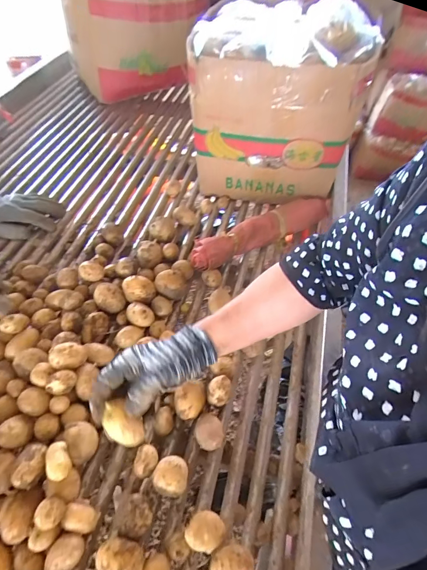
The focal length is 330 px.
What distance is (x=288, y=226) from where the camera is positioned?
0.657 meters

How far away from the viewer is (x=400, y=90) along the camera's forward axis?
1.937 m

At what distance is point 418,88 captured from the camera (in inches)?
75.11

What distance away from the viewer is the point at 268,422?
0.462 m

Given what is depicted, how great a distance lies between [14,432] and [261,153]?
0.606m

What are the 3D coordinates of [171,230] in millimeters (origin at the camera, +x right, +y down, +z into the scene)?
(-83, -107, 663)

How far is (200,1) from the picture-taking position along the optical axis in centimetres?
92.2

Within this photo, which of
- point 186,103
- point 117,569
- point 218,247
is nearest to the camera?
point 117,569

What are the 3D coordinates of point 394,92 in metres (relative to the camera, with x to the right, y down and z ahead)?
(1.033, -1.092, 1.946)

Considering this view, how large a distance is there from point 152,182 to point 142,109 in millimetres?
356

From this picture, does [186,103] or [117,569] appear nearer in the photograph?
[117,569]

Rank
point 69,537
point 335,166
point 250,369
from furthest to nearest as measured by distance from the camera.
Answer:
point 335,166 > point 250,369 > point 69,537

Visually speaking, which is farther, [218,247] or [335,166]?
[335,166]

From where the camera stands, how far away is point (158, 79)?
101.7 centimetres

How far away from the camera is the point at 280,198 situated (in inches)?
28.31

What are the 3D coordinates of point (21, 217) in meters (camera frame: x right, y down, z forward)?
(-0.394, -0.138, 0.695)

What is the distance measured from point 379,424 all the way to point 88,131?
103.2 centimetres

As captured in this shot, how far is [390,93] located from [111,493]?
234.2cm

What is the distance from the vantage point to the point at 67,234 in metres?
0.720

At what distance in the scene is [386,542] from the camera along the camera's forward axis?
169 mm

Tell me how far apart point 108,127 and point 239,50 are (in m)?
0.524

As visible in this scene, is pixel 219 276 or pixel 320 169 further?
pixel 320 169

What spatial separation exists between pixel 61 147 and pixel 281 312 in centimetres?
80.7
